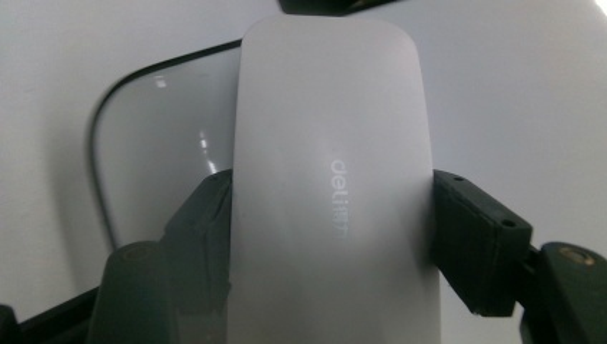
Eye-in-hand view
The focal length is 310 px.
In the comparison between pixel column 148, row 164 and pixel column 372, row 260, the closer to the camera is pixel column 372, row 260.
Along the camera's viewing axis, pixel column 434, row 235 is 9 cm out.
Going straight from pixel column 434, row 235 to pixel column 308, row 194 covers 4 cm.
Of the two, pixel column 308, row 194 and pixel column 126, row 85, the one nearest the camera is pixel column 308, row 194.
The distance between the lens and pixel column 311, row 263 is 8 cm.
